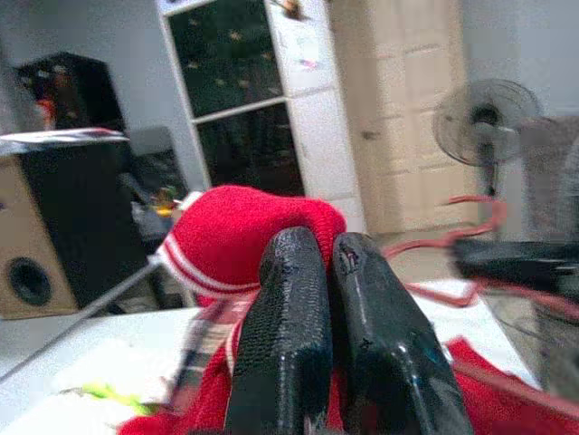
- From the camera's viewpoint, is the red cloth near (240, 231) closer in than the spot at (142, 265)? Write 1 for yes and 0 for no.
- 1
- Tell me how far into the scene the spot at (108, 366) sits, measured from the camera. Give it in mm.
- Close to 477 mm.
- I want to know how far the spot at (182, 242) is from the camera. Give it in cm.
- Estimated at 12.2 cm.
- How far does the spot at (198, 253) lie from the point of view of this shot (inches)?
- Depth: 4.7 in.
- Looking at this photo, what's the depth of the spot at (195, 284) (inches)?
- 4.9 in or so.
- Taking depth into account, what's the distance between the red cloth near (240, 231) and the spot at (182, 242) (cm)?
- It's about 2.5 cm.
